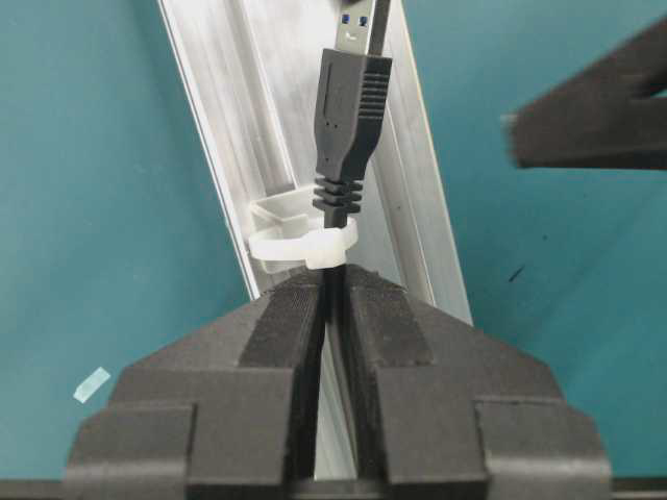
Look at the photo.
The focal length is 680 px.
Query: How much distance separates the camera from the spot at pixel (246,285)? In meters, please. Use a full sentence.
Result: The camera is separated from the spot at pixel (246,285) by 0.208 meters.
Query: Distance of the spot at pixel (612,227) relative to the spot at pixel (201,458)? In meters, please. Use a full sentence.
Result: The straight-line distance between the spot at pixel (201,458) and the spot at pixel (612,227) is 0.195 meters.
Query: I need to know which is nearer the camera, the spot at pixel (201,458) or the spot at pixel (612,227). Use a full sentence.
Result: For the spot at pixel (201,458) versus the spot at pixel (612,227), closer to the camera is the spot at pixel (201,458).
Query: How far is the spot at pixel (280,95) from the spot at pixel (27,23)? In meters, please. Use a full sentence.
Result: The distance separating the spot at pixel (280,95) and the spot at pixel (27,23) is roughly 0.070 meters.
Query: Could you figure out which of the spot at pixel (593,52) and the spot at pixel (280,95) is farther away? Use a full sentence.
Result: Between the spot at pixel (593,52) and the spot at pixel (280,95), the greater distance from the camera belongs to the spot at pixel (593,52).
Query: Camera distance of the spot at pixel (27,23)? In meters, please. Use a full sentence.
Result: The spot at pixel (27,23) is at a depth of 0.180 meters.
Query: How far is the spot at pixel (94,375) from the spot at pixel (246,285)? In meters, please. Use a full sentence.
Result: The Euclidean distance from the spot at pixel (94,375) to the spot at pixel (246,285) measures 0.053 meters.
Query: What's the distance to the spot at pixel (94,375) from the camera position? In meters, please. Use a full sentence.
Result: The spot at pixel (94,375) sits 0.203 meters from the camera.
